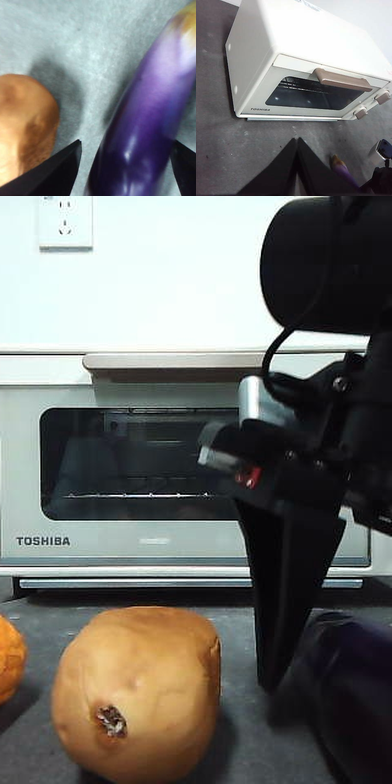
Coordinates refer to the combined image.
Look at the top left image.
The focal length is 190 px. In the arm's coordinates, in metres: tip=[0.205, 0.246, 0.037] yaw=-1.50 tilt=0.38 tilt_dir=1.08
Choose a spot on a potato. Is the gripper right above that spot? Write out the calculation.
Potato: at (19, 126)
Spot straight below the gripper: (126, 145)
Error right in the picture: about -0.053 m
Error up in the picture: about 0.017 m
Picture right, in the arm's axes = (cos(yaw), sin(yaw)) = (cos(-1.50), sin(-1.50)) = (0.071, -0.997)
Picture up, in the arm's axes = (-sin(yaw), cos(yaw)) = (0.997, 0.071)
Move = error right * picture right + error up * picture up = -0.053 * (0.071, -0.997) + 0.017 * (0.997, 0.071) = (0.013, 0.054) m
Goal = tip + move = (0.205, 0.246) + (0.013, 0.054) = (0.218, 0.300) m
Length of the move = sqrt(0.013^2 + 0.054^2) = 0.056 m
Lined up (within 0.02 m)? 0.056 >= 0.02, so no
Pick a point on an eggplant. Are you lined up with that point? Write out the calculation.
Eggplant: at (151, 121)
Spot straight below the gripper: (126, 145)
Error right in the picture: about 0.020 m
Error up in the picture: about 0.025 m
Picture right, in the arm's axes = (cos(yaw), sin(yaw)) = (cos(-1.50), sin(-1.50)) = (0.071, -0.997)
Picture up, in the arm's axes = (-sin(yaw), cos(yaw)) = (0.997, 0.071)
Move = error right * picture right + error up * picture up = 0.020 * (0.071, -0.997) + 0.025 * (0.997, 0.071) = (0.026, -0.018) m
Goal = tip + move = (0.205, 0.246) + (0.026, -0.018) = (0.231, 0.228) m
Length of the move = sqrt(0.026^2 + (-0.018)^2) = 0.032 m
Lined up (within 0.02 m)? 0.032 >= 0.02, so no
